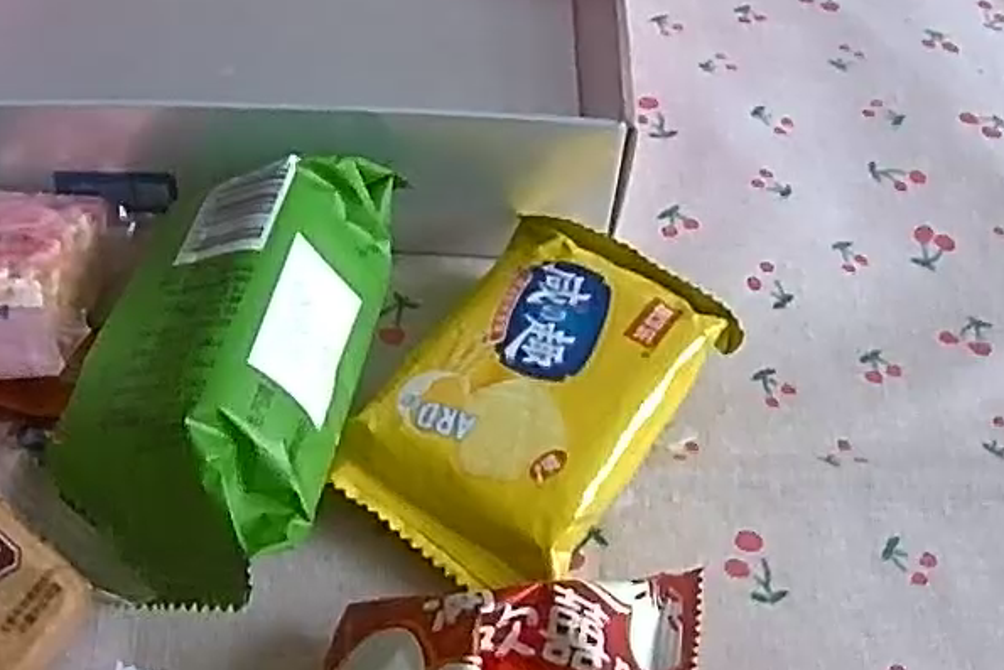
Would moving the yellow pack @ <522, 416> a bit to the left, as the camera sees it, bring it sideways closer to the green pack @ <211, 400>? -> yes
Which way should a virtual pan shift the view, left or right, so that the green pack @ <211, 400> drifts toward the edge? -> right
